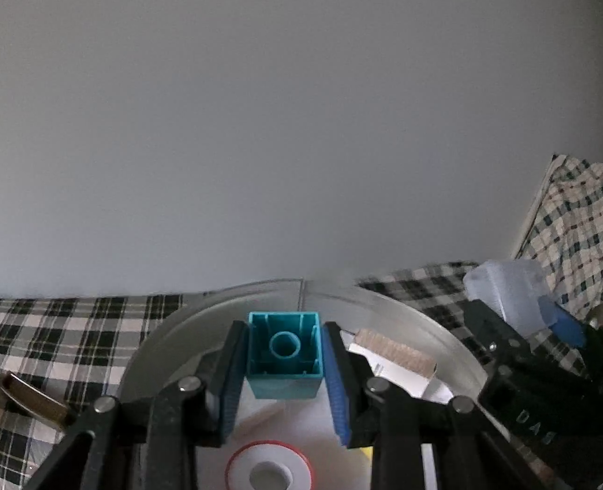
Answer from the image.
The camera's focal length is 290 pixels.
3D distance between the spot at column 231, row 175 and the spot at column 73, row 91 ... 0.20 metres
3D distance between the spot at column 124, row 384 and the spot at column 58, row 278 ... 0.23 metres
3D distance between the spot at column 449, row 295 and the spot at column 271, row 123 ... 0.35 metres
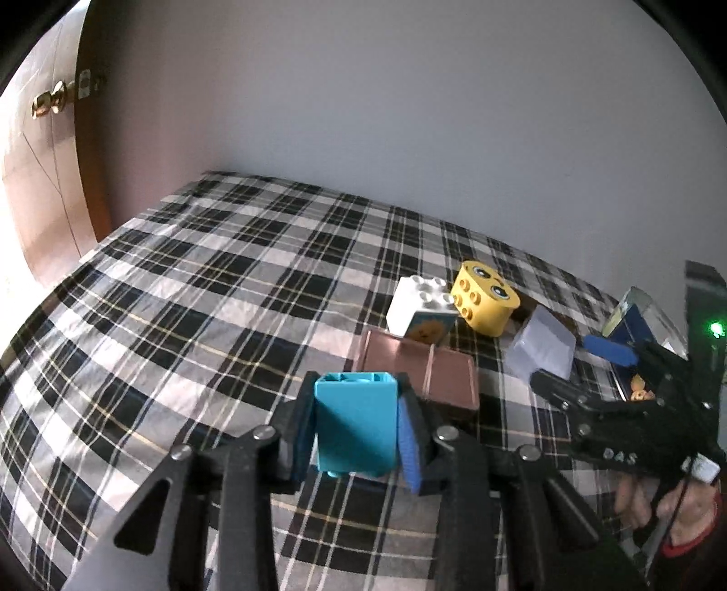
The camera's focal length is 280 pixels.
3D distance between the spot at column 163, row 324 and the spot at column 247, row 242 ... 0.11 metres
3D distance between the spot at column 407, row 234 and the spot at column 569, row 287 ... 0.26 metres
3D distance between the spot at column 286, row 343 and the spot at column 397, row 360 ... 0.07 metres
